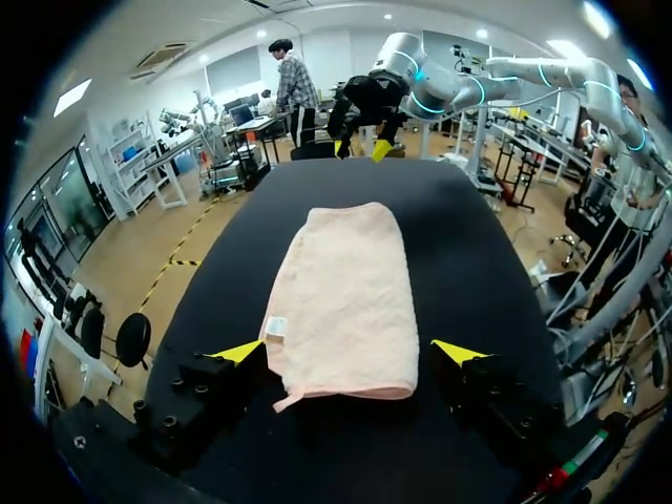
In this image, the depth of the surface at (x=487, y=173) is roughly 200.2 centimetres.
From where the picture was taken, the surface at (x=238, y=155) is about 205.3 centimetres away.
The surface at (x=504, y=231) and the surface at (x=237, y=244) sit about 61.2 centimetres from each other.
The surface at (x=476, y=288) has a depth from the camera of 32.8 centimetres.
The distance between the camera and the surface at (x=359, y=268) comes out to 33.3 centimetres.
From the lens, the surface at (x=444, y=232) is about 42.9 centimetres away.
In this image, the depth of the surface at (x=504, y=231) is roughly 42.7 centimetres.
